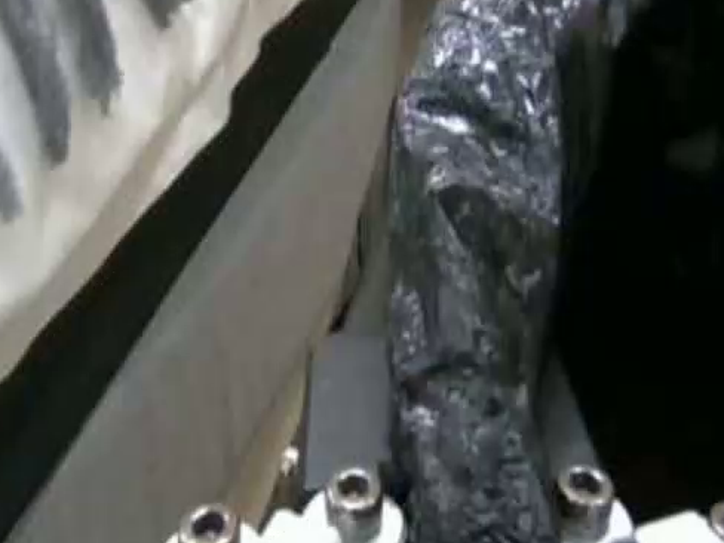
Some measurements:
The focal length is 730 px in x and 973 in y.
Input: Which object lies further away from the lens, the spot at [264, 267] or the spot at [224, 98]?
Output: spot at [264, 267]
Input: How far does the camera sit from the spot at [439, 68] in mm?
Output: 127
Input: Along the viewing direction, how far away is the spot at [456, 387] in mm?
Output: 101
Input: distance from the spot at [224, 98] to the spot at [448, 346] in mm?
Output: 508
